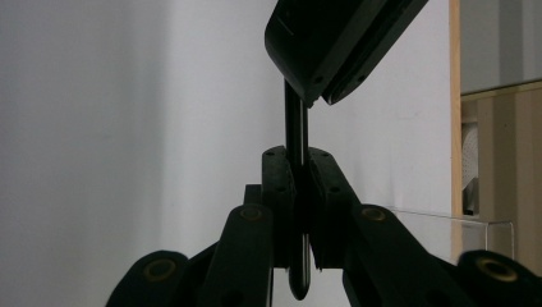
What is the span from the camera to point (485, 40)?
122.8 cm

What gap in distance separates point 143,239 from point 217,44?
133 mm

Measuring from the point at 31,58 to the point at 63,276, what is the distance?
0.107 m

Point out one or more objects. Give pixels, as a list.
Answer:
- pen [294,120]

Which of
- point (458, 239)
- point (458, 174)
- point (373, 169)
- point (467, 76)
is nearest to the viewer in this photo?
point (458, 239)

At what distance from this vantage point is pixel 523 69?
1126mm

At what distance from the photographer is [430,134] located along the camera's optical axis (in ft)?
1.192

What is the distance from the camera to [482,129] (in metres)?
1.253

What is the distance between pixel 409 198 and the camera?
0.326 meters

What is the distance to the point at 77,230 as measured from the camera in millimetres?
139

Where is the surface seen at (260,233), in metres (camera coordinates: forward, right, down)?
(0.060, -0.002, 0.017)

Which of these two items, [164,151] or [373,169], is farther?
[373,169]

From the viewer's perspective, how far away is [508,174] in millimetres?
1171

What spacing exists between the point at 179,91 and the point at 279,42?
112 millimetres

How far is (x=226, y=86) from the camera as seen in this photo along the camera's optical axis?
0.631 ft

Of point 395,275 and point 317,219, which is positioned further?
point 317,219

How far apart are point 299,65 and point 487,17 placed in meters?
1.604

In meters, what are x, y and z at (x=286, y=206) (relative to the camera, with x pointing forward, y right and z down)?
(0.072, 0.004, 0.014)
